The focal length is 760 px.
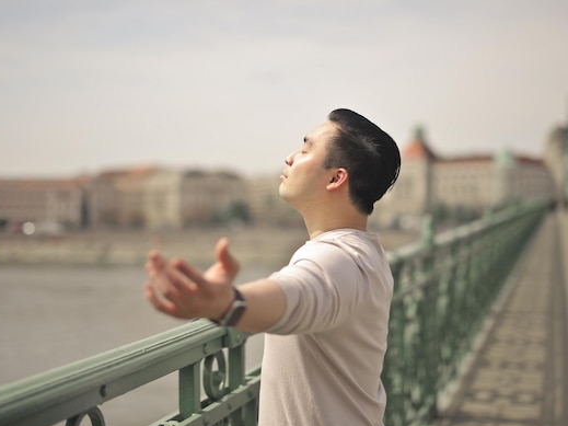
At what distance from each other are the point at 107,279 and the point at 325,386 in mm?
43241

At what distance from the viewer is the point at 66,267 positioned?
51.4 meters

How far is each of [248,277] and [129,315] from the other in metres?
15.1

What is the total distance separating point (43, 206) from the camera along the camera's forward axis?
969 inches

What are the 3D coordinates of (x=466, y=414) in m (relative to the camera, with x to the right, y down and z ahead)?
(1.10, 1.21, 4.54)

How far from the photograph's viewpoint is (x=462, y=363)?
597cm

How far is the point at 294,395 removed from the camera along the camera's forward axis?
139 cm

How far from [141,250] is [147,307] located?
104 feet

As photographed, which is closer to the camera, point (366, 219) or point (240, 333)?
point (366, 219)

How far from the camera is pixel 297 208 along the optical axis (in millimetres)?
1469

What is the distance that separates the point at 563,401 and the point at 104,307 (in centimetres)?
2681

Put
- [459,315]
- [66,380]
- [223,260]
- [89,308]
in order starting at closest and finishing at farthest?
[223,260] → [66,380] → [459,315] → [89,308]

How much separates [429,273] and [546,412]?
1.10 m

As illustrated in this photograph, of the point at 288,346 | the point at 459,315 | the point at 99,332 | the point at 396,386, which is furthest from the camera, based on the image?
the point at 99,332

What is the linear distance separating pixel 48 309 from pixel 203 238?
1547 inches

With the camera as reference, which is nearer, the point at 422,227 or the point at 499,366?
the point at 422,227

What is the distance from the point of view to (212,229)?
7948 centimetres

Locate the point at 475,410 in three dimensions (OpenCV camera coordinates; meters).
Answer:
(1.18, 1.21, 4.63)

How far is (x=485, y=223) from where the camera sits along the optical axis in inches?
341

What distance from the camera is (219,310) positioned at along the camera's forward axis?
100 centimetres

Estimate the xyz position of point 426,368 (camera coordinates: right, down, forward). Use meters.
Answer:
(0.82, 0.90, 4.37)

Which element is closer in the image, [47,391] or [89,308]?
[47,391]

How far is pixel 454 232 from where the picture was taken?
605 centimetres
